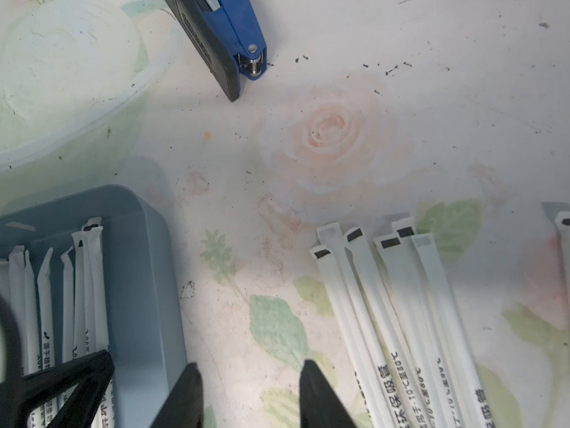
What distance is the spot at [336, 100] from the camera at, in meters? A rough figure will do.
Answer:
It's about 0.21 meters away.
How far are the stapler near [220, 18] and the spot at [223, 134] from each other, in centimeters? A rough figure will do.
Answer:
It comes to 7 centimeters.
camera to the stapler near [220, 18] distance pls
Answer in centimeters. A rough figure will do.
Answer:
The stapler near [220, 18] sits about 20 centimeters away.
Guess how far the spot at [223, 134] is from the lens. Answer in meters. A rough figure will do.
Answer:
0.21 meters, roughly.
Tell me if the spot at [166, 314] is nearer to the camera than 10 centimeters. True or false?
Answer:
false
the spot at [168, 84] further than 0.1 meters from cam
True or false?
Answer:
true
